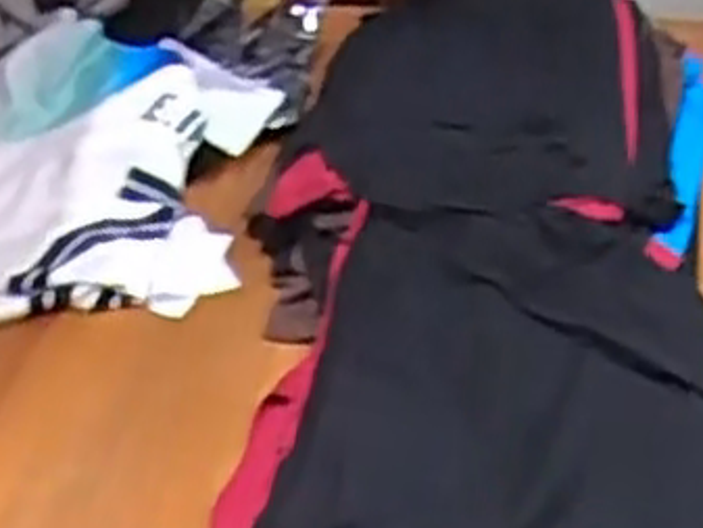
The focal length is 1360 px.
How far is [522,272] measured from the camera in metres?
1.153

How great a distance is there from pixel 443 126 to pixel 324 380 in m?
0.330

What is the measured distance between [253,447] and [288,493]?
0.048 meters

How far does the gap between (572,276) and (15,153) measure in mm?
565

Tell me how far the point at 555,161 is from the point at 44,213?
0.497 metres

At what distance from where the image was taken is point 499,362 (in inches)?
44.23

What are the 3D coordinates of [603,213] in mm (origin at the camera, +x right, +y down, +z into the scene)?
(236, -48, 1258)

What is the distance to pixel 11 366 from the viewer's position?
1.206m

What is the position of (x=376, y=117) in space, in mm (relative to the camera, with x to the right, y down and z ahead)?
(27, -138, 1322)

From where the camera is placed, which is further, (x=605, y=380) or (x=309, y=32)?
(x=309, y=32)

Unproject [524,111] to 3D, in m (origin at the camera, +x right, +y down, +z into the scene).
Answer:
(0.174, -0.152, 1.360)

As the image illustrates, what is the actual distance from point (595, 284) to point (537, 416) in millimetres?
139

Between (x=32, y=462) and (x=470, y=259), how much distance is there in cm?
38.8

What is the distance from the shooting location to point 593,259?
1.184m

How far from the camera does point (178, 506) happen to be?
104.6cm

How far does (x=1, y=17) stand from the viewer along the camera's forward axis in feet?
4.753

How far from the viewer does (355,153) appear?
131.7cm

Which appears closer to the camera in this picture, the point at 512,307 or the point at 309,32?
the point at 512,307

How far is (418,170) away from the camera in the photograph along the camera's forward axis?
131.7cm

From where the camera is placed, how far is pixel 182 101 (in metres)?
1.478
